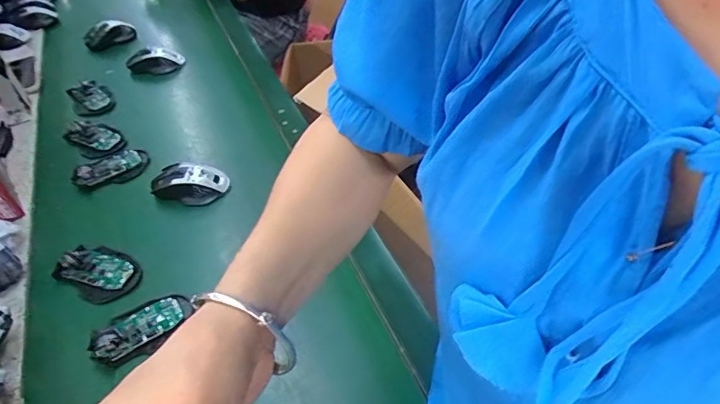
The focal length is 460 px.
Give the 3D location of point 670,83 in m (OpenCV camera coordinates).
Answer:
(0.094, -0.036, 0.140)

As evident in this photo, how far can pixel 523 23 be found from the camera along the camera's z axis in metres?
0.177

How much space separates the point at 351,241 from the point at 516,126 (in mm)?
162

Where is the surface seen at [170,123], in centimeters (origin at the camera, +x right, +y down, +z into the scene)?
(-36.8, -15.4, 89.9)

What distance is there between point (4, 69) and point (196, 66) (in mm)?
356

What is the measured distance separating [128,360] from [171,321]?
61 millimetres

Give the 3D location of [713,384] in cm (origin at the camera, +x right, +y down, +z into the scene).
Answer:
(11.1, 5.7, 14.5)

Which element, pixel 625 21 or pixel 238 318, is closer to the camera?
pixel 625 21

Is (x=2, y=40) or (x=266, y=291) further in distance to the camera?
(x=2, y=40)

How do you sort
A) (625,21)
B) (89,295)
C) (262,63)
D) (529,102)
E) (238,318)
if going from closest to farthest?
(625,21) < (529,102) < (238,318) < (89,295) < (262,63)

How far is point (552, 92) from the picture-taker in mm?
173

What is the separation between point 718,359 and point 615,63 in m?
0.099

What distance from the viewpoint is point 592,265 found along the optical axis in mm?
176

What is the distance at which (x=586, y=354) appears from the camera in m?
0.183

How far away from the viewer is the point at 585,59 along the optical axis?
0.161m

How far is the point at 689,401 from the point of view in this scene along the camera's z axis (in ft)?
0.500

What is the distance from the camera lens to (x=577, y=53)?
0.533ft

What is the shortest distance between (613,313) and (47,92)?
107.1cm

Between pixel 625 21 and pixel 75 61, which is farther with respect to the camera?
pixel 75 61

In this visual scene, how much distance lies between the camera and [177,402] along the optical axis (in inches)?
7.03

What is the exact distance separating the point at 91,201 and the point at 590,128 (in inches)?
29.57

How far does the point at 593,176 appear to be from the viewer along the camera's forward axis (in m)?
0.168

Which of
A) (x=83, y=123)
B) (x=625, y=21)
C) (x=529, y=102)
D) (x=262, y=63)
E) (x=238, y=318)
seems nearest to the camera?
(x=625, y=21)
